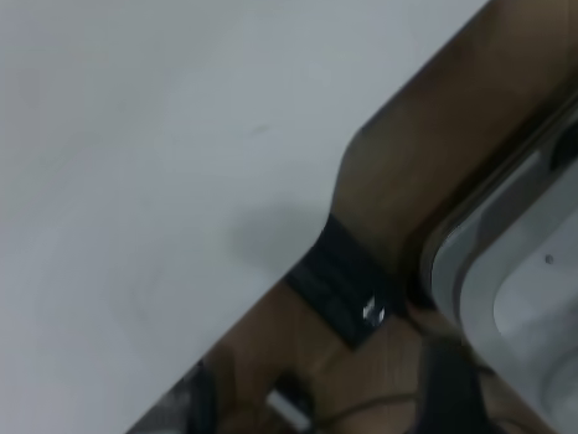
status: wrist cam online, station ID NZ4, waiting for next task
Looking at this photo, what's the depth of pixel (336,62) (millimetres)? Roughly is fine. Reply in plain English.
Estimated at 379 millimeters.
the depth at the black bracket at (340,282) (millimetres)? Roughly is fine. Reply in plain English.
The camera is 1136 millimeters from the black bracket at (340,282).
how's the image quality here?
Dim and blurry
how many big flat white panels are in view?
There is one big flat white panel.
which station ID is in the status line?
Station NZ4
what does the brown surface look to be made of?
Wood, or a wood-look finish
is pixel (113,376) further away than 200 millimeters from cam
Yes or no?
yes
